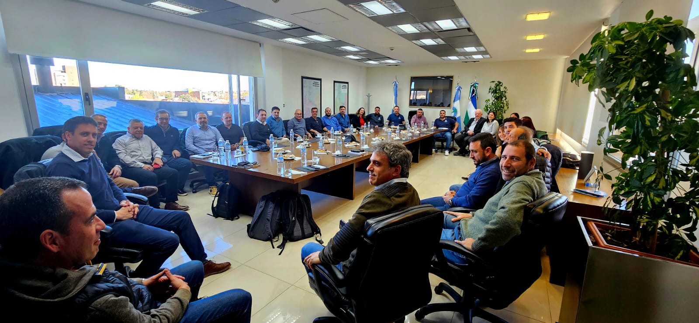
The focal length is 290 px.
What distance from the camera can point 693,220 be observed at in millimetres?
1165

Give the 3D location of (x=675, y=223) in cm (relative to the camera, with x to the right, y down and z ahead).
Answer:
(133, 25, 117)

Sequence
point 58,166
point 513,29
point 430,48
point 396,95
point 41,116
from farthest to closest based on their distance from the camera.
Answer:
1. point 396,95
2. point 430,48
3. point 513,29
4. point 41,116
5. point 58,166

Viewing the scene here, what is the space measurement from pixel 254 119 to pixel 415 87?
6124mm

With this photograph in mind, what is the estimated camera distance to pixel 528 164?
5.48 feet

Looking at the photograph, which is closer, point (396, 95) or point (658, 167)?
point (658, 167)

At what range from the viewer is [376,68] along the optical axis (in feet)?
36.6

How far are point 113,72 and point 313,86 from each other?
4.91m

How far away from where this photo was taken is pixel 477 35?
5.54 meters

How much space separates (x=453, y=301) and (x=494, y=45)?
635cm

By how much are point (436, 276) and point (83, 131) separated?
2864 millimetres

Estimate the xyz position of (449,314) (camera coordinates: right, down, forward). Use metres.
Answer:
(0.66, 1.01, 1.89)

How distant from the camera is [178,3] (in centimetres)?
398

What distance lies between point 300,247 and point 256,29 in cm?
434

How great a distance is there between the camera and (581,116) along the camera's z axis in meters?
5.12

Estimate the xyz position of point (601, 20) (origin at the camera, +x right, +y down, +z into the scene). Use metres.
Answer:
(3.95, -2.20, 4.46)

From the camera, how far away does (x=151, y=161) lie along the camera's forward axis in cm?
396

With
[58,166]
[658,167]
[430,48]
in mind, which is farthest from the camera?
[430,48]

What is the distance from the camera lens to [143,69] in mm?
4961

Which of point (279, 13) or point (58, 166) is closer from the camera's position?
point (58, 166)

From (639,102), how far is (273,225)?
2694 millimetres

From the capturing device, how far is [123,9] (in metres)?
4.23
